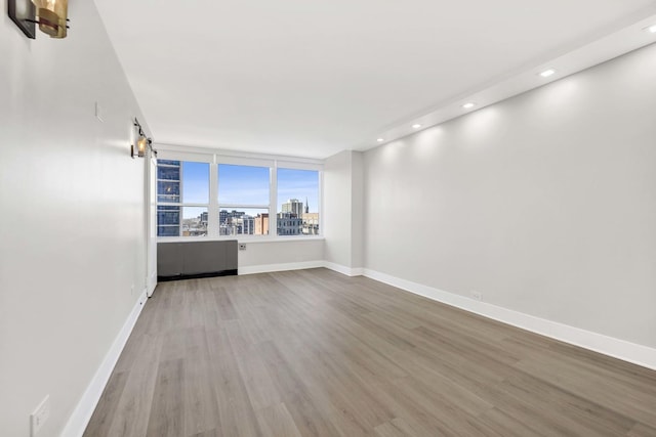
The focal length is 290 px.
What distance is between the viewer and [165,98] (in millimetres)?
3482

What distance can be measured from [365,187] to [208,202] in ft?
10.9

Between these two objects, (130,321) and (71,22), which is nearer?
(71,22)

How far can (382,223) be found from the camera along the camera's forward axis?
5434 millimetres

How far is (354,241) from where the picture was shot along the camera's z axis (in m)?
5.90

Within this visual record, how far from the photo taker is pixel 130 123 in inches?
124

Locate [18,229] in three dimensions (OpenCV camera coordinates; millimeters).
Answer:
(-1175, 43, 1085)

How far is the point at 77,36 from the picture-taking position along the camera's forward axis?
1.67m

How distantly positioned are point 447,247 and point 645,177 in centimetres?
211

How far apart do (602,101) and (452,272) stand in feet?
8.01

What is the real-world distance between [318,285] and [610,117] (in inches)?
170

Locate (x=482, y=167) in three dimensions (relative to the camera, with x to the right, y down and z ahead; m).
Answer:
(1.99, -0.66, 3.67)

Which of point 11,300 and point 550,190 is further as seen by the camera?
point 550,190

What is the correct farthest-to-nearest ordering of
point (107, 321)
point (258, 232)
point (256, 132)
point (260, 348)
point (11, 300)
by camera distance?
point (258, 232), point (256, 132), point (260, 348), point (107, 321), point (11, 300)

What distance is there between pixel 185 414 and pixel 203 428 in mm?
202

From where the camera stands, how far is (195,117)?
4098mm

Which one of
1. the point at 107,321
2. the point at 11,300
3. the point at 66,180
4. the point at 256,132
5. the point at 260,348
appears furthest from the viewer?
the point at 256,132

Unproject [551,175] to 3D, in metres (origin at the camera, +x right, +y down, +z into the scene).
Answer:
(2.34, -0.45, 2.98)

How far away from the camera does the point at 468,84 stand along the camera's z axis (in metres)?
3.13

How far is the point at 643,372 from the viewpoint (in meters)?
2.27

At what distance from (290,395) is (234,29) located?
276 centimetres

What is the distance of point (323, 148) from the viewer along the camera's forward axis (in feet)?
19.6

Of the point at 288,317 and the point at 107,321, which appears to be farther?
the point at 288,317
